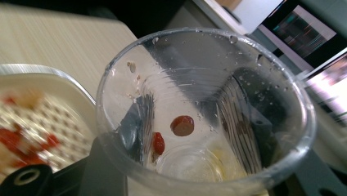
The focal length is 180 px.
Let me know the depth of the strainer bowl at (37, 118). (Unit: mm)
175 mm

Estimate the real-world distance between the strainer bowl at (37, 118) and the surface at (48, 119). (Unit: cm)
1.0 cm

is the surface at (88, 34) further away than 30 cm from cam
yes

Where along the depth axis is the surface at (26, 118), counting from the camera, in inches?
6.7 in

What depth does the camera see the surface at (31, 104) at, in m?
0.177 m

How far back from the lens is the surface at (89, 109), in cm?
20.2 cm

